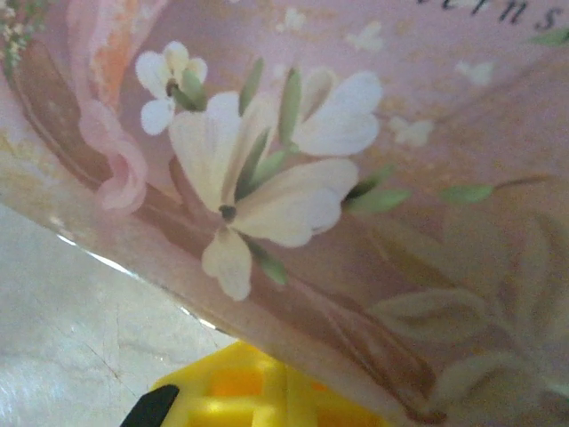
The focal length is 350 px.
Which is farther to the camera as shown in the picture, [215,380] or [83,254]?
[83,254]

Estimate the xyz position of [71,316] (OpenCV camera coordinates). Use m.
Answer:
(-0.109, 0.053, 0.181)

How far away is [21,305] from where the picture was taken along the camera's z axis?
19.3 centimetres

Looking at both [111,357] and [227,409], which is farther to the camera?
[111,357]

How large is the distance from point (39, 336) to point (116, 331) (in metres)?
0.06

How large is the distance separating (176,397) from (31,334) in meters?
0.18

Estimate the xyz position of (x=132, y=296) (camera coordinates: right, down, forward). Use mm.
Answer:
(-71, 39, 166)

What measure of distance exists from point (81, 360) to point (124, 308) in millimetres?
45

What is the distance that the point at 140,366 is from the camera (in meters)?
0.17

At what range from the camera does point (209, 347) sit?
0.504 ft

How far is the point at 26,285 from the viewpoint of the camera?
19.0cm

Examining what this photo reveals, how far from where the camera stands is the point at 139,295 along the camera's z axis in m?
0.16

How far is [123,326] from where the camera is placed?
0.17m

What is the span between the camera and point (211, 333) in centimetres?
15.3

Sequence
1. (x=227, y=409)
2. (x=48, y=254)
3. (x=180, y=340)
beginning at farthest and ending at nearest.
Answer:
1. (x=48, y=254)
2. (x=180, y=340)
3. (x=227, y=409)

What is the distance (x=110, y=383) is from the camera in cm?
17.6

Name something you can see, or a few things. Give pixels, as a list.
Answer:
- tin box (356, 179)
